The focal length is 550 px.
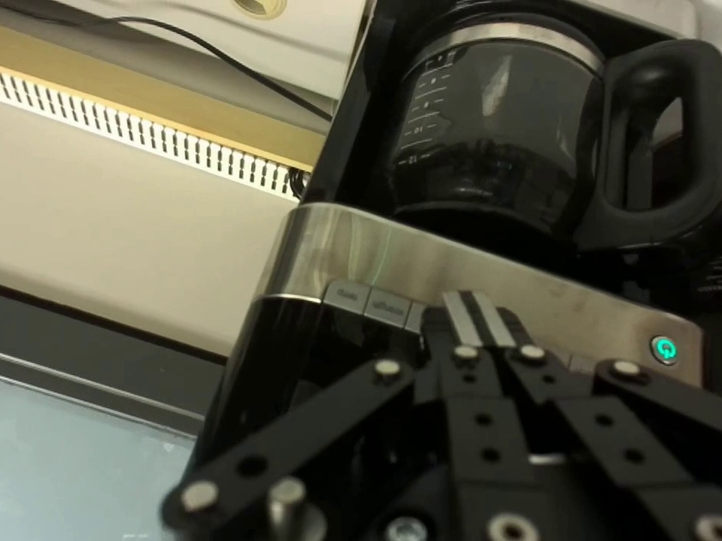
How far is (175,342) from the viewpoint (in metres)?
0.554

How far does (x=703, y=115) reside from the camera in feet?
0.890

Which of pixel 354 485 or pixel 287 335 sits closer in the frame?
pixel 354 485

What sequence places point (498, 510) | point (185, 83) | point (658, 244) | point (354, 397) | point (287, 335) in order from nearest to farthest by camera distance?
point (498, 510) → point (354, 397) → point (287, 335) → point (658, 244) → point (185, 83)

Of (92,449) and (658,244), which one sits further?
(92,449)

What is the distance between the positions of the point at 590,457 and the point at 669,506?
0.017m

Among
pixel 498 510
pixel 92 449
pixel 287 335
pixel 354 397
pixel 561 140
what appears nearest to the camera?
pixel 498 510

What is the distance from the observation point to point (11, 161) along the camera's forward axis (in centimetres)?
61.4

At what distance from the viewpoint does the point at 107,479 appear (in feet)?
1.783

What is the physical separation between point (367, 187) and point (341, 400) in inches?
8.33

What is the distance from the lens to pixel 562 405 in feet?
0.335

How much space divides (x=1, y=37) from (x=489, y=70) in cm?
58.1

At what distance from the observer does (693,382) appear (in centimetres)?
22.1

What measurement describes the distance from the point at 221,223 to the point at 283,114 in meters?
0.148

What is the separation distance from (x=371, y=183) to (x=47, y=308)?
401 millimetres

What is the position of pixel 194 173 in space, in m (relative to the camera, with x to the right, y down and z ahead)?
(-0.195, -0.114, 0.649)

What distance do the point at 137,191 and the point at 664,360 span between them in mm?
564

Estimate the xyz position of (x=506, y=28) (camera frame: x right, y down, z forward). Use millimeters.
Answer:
(81, -136, 309)

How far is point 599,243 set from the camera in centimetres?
25.6

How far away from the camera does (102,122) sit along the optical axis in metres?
0.622

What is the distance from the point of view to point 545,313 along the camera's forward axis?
8.68 inches

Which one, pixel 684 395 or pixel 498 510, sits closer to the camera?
pixel 498 510

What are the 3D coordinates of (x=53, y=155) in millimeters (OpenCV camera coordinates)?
(-347, -129, 626)
